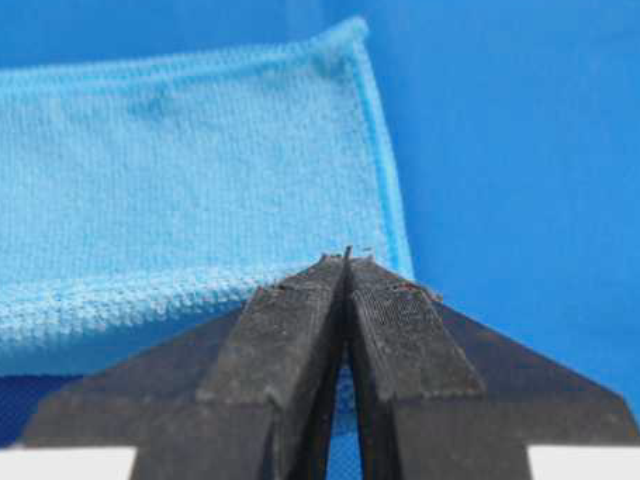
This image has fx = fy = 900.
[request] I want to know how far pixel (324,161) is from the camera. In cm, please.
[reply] About 23.3 centimetres.
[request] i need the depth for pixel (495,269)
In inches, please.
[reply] About 9.0 inches.
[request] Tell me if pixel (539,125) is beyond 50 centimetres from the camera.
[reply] No.
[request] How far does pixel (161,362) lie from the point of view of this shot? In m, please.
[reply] About 0.087 metres.
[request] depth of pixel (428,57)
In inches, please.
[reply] About 9.8 inches.
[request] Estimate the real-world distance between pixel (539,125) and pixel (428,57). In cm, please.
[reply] About 3.6 centimetres.
